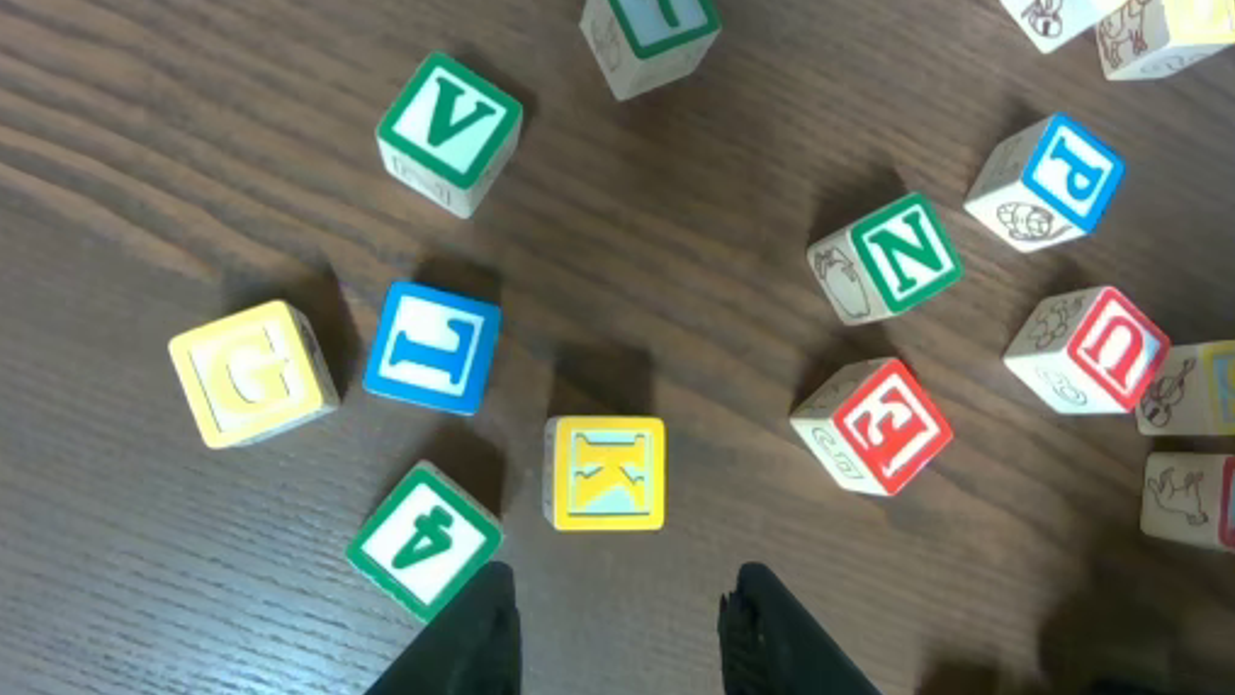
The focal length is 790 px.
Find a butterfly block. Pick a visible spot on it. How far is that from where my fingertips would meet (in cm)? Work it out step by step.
Where the fingertips would meet: pixel (608, 610), depth ≈ 9.5 cm
Butterfly block: pixel (429, 538), depth ≈ 20.2 cm
Ahead = object depth - fingertip depth = 20.2 - 9.5 = 10.7 cm
Right of the fingertips ≈ -4.7 cm
Down from the fingertips ≈ 1.9 cm
Straight-line distance = √(ahead² + right² + down²) = √(10.7² + (-4.7)² + 1.9²) = 11.8 cm
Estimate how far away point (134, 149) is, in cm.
22.8
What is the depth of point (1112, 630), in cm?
26.9
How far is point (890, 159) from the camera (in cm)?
27.4
